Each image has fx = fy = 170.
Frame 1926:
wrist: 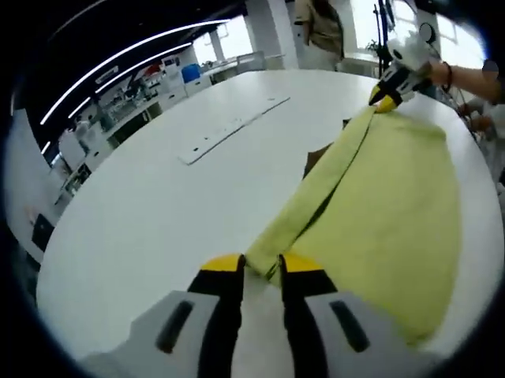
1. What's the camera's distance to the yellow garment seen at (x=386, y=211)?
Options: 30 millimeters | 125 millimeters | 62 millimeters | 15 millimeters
125 millimeters
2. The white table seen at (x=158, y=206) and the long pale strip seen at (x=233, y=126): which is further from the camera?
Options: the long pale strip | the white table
the long pale strip
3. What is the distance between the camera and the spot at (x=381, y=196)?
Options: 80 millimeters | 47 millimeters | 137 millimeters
137 millimeters
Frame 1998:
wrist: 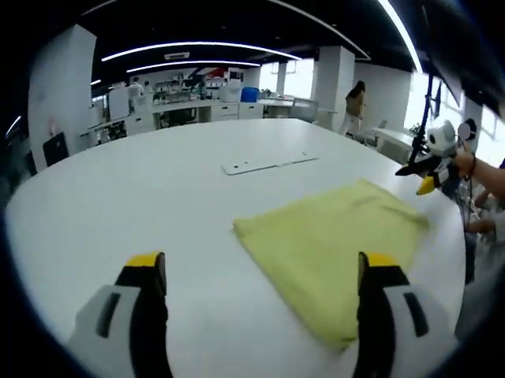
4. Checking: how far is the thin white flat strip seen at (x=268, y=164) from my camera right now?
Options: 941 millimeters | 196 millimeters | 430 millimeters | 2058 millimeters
430 millimeters
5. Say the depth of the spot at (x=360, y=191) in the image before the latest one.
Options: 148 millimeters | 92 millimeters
148 millimeters
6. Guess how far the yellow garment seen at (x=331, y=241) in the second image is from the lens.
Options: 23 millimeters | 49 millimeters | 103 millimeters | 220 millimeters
220 millimeters
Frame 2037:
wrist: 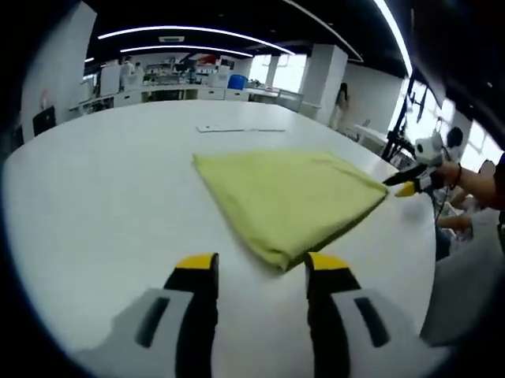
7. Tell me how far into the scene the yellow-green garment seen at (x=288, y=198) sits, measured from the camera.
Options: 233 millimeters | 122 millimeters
233 millimeters
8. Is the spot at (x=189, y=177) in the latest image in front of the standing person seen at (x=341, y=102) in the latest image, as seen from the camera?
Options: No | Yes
Yes
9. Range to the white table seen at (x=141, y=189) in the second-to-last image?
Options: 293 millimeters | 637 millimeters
293 millimeters
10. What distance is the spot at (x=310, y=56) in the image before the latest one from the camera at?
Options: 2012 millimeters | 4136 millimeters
4136 millimeters
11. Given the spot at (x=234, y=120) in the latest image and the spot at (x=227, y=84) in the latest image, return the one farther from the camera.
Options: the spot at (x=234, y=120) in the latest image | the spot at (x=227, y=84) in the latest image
the spot at (x=227, y=84) in the latest image
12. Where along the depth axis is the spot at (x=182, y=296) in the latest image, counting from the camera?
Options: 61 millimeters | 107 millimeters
61 millimeters
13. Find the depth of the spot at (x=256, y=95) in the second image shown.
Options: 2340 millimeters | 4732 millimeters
2340 millimeters
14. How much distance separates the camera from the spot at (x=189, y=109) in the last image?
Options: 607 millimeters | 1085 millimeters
607 millimeters
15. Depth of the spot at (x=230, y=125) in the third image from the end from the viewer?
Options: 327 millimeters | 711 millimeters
327 millimeters
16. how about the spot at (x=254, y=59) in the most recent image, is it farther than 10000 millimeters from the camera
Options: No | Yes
No
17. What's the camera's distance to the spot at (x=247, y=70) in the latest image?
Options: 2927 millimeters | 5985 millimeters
5985 millimeters
